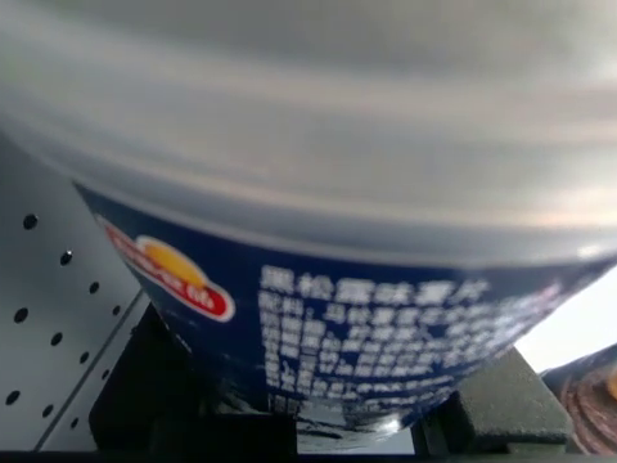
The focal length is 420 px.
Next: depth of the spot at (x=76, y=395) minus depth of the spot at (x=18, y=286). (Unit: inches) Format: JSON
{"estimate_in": 2.0}

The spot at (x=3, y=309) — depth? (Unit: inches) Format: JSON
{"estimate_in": 5.1}

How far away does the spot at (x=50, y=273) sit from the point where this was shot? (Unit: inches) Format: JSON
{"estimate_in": 5.7}

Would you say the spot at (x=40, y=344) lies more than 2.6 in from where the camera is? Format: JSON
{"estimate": true}

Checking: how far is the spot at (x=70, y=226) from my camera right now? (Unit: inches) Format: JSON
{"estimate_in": 5.8}

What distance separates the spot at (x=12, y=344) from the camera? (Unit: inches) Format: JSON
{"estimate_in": 5.5}

